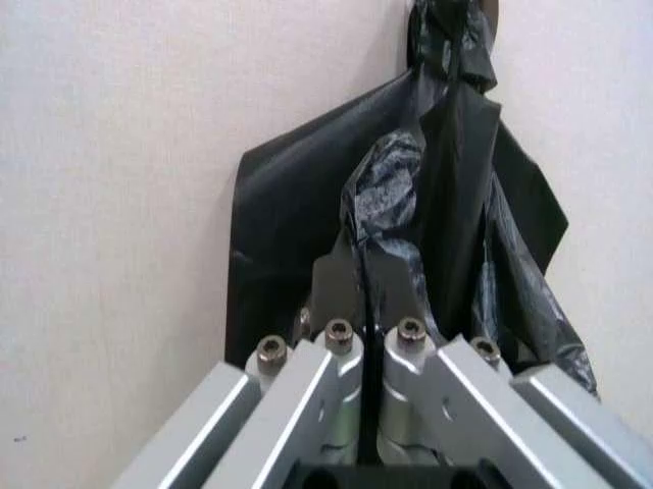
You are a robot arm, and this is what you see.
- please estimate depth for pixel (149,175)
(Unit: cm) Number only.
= 21.5
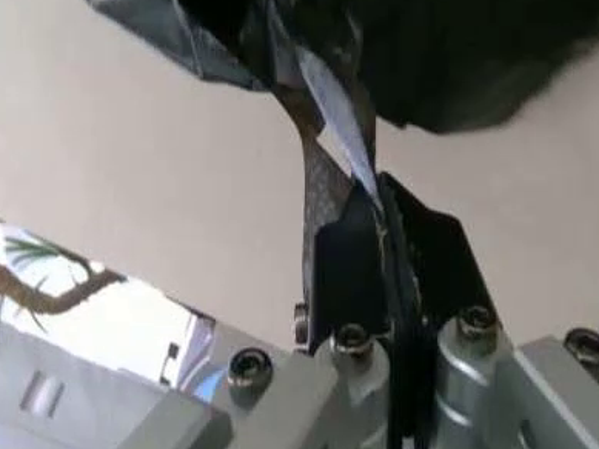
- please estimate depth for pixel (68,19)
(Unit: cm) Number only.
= 50.4
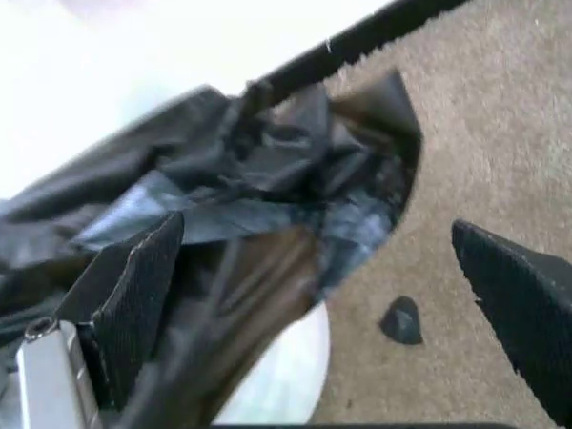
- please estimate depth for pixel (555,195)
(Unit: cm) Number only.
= 34.2
